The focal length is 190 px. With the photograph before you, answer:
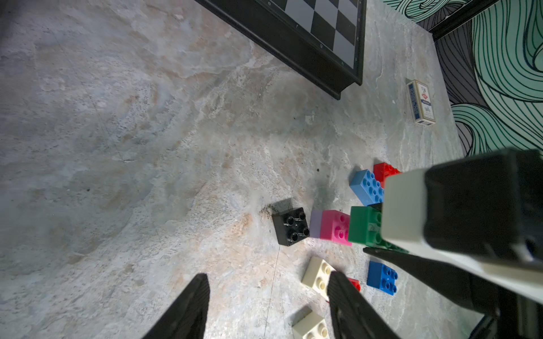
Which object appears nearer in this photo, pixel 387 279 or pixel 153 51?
pixel 153 51

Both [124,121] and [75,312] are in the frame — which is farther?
[124,121]

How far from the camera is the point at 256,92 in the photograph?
0.238 metres

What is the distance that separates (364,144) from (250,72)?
0.215m

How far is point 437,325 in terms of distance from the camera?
1.088ft

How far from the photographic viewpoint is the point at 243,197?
8.08 inches

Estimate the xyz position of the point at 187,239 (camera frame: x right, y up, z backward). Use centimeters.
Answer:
(-7.3, -5.7, -17.3)

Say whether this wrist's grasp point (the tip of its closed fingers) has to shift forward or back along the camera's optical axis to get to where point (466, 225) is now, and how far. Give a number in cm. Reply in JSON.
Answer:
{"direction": "back", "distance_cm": 3.5}

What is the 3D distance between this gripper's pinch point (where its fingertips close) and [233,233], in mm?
104

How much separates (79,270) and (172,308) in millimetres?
121

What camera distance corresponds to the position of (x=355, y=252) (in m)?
0.267

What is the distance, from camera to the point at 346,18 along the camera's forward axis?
0.956 feet

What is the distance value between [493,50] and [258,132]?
2.470 feet

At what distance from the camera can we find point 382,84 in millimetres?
387

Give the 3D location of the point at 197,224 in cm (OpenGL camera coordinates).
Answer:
(-6.6, -4.5, -17.8)

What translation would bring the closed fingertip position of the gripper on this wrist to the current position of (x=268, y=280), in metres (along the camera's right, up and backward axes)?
(0.001, -0.057, -0.106)

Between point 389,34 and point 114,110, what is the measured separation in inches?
22.28

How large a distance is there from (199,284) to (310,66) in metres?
0.282

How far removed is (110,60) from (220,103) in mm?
100

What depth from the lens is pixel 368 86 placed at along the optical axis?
14.25 inches

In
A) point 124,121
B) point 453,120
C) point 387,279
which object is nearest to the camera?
point 124,121

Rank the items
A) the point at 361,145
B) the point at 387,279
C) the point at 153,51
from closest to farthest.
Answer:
the point at 153,51
the point at 387,279
the point at 361,145

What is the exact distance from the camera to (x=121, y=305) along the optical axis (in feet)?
0.470

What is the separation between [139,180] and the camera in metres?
0.164

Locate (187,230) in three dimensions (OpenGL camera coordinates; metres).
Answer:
(-0.073, -0.049, -0.174)

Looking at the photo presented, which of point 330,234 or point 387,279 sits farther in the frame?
point 387,279

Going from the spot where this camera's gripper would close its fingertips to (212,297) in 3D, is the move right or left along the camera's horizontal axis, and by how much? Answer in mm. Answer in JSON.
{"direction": "left", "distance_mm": 51}
